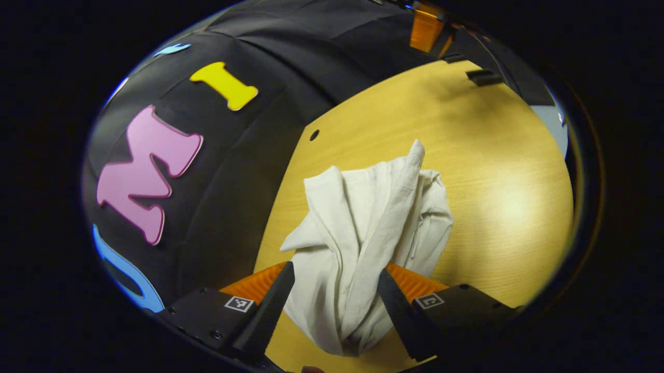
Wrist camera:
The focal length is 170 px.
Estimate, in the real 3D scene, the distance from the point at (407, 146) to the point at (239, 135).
~44.3 cm

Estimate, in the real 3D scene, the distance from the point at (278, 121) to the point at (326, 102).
~28.1 cm

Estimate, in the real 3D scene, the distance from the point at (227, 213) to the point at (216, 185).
~9.4 cm

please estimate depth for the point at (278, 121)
~52.8 cm

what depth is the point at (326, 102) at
~67.0 cm

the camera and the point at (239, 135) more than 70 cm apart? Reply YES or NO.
NO

